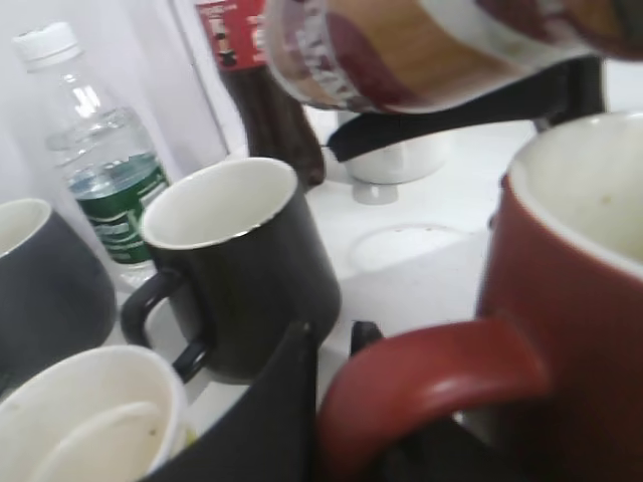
dist the cola bottle seen at <264, 101> to the black mug seen at <247, 266>: 13 centimetres.
depth gap point <231, 139> vs point <52, 433>: 24 centimetres.
the black mug seen at <247, 266> camera distance: 19 centimetres.
the cola bottle seen at <264, 101> distance from viewpoint: 28 centimetres.
camera range to point <243, 142>: 40 centimetres.
point <391, 421> depth from viewpoint: 7 centimetres.
point <145, 289> / point <52, 433> distance: 5 centimetres.
closer one (point <145, 289>, point <138, 468>): Point <138, 468>.
